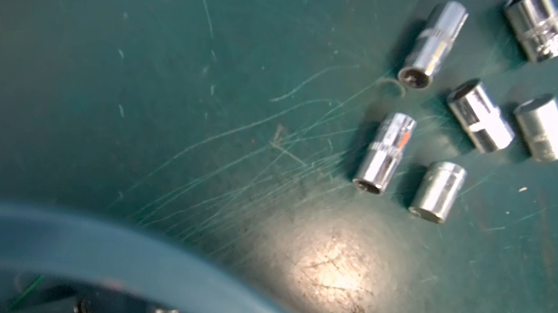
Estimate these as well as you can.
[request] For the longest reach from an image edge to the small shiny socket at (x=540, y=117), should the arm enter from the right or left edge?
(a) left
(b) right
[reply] (a)
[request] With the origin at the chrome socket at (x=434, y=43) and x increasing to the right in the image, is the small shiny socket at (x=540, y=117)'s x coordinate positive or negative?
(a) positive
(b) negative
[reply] (a)
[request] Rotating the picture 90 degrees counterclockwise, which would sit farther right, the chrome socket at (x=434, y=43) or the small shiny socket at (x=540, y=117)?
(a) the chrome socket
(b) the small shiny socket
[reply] (b)
